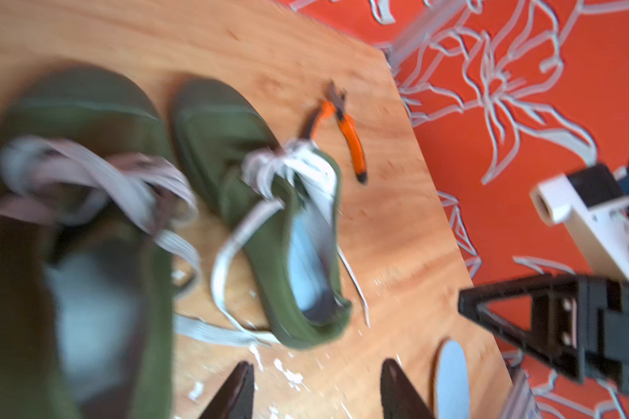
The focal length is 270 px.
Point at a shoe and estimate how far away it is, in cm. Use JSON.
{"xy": [271, 189], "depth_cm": 22.8}
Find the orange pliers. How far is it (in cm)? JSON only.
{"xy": [331, 107], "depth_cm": 40.5}
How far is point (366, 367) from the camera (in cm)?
31.9
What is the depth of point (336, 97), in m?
0.426
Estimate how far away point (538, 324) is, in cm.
22.6
